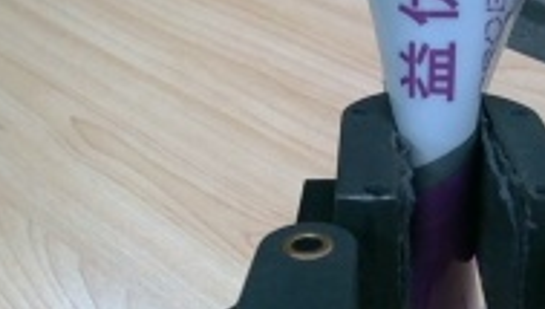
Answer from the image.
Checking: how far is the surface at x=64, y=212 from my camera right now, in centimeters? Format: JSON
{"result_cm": 32.1}
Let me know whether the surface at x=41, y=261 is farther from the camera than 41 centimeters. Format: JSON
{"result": false}
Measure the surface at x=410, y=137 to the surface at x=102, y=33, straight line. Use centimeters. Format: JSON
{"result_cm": 34.9}
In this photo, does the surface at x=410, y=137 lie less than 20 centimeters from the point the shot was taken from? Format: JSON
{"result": true}
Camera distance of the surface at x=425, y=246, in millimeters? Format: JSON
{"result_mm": 90}
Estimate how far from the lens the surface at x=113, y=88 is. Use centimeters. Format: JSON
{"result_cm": 37.3}
